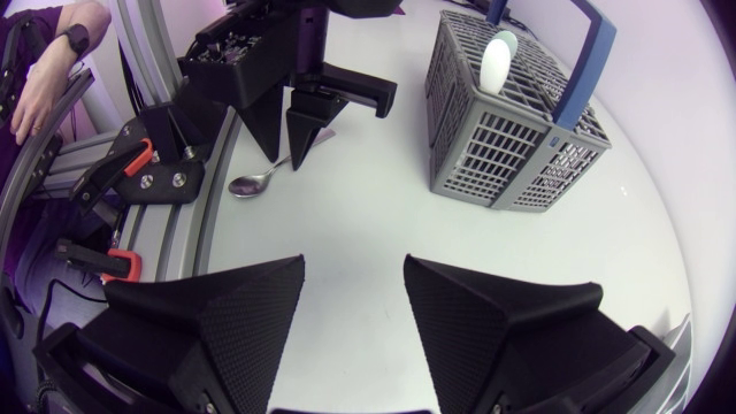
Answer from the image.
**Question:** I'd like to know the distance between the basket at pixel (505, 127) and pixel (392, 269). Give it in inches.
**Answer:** 6 in

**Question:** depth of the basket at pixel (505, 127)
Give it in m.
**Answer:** 0.17 m

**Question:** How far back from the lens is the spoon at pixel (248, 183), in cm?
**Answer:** 22 cm

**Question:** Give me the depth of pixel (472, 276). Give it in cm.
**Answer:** 7 cm

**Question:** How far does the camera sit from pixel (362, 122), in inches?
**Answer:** 12 in

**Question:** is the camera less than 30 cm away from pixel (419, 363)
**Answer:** yes

